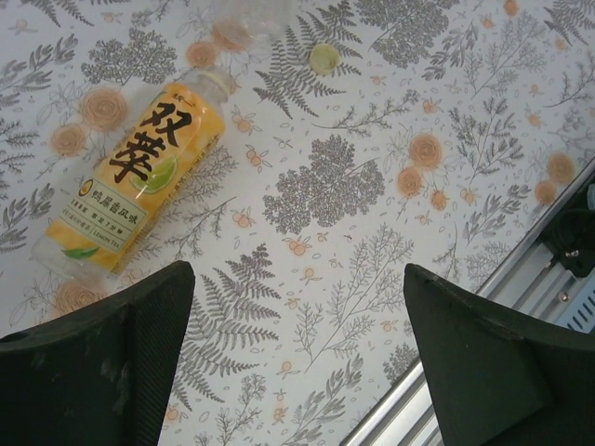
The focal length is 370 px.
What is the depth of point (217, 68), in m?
0.361
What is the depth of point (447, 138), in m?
0.407
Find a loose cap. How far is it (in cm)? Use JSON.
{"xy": [324, 58], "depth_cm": 38.4}
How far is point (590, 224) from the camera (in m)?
0.418
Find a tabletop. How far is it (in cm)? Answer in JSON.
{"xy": [372, 261], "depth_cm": 36.9}
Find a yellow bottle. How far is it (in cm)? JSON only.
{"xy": [131, 181], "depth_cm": 27.1}
